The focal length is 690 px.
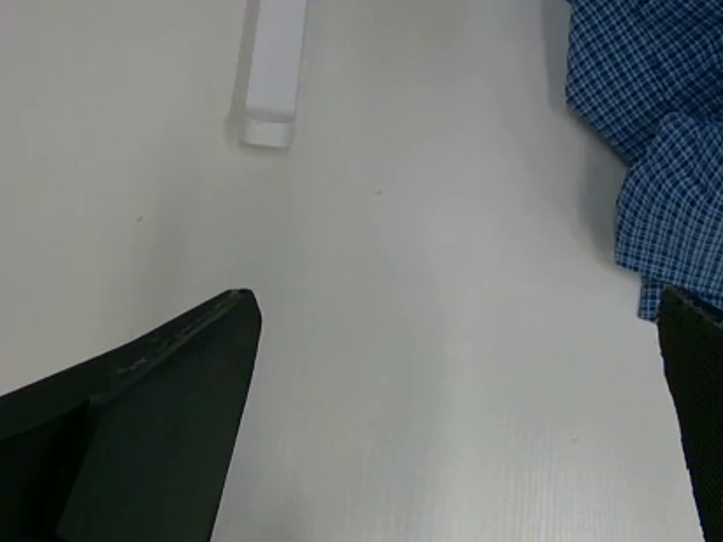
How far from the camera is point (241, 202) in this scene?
0.410 m

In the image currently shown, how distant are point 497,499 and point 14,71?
14.50 inches

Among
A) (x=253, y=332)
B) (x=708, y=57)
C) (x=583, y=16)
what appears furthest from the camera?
(x=583, y=16)

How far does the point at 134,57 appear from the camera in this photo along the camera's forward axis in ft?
1.398

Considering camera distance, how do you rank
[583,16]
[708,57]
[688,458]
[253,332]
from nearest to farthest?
[688,458] → [253,332] → [708,57] → [583,16]

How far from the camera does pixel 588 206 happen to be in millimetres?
442

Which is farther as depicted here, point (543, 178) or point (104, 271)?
point (543, 178)

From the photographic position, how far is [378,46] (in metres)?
0.453

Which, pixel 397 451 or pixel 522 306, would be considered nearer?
pixel 397 451

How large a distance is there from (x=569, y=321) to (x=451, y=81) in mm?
178

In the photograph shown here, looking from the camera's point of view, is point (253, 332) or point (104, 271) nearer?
point (253, 332)

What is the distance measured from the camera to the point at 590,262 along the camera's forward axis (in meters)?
0.431

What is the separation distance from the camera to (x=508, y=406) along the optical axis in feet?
1.309

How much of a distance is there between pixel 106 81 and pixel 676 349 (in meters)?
0.381

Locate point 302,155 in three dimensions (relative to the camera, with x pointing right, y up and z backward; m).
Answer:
(-0.035, 0.071, -0.424)

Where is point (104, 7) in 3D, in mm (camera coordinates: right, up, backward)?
(-158, 163, -432)

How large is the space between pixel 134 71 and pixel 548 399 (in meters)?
0.317

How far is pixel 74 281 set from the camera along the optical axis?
386mm

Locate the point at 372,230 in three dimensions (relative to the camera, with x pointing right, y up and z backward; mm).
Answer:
(8, 25, -417)

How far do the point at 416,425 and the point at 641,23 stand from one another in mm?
274

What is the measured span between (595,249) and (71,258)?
311 mm

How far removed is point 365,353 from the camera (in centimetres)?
39.6

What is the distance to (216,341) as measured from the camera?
13.1cm
